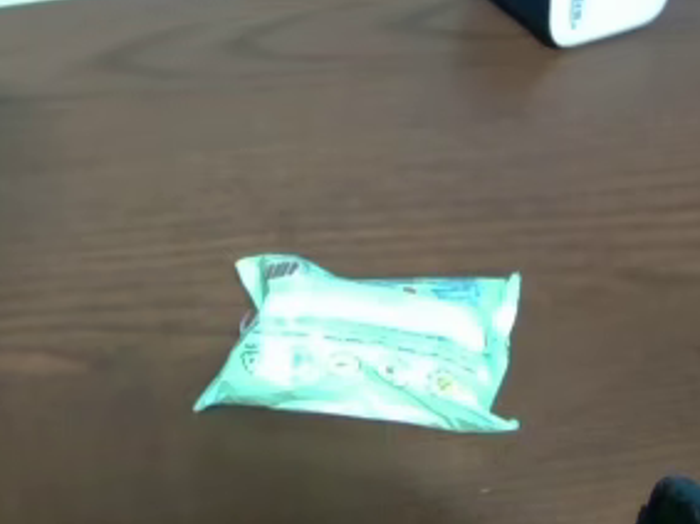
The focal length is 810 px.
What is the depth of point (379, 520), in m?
0.289
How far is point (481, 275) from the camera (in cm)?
36.8
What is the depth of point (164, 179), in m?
0.434
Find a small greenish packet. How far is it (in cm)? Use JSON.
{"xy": [374, 349], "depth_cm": 31.9}
